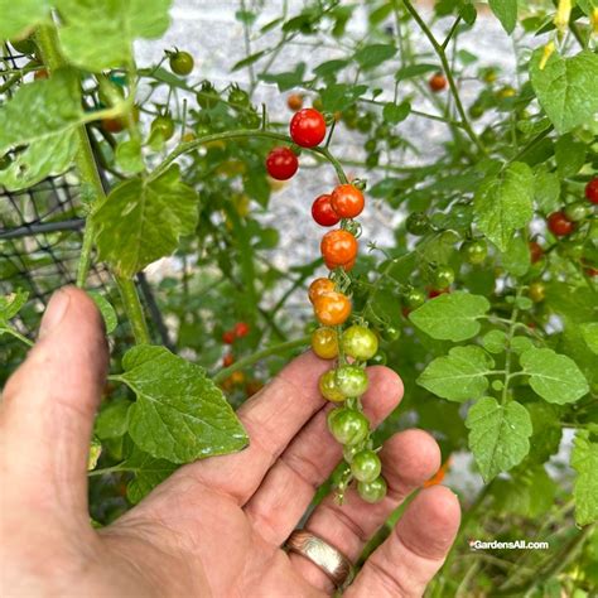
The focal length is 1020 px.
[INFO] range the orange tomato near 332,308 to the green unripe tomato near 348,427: 3.5 cm
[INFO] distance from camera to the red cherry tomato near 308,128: 29.0 cm
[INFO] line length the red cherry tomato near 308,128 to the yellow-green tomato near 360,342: 6.3 cm
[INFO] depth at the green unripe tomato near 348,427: 28.9 cm
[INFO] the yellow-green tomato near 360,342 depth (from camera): 28.8 cm
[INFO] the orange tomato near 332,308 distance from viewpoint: 28.4 cm
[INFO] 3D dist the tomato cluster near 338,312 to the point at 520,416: 5.9 cm
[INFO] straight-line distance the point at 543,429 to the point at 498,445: 5.3 cm
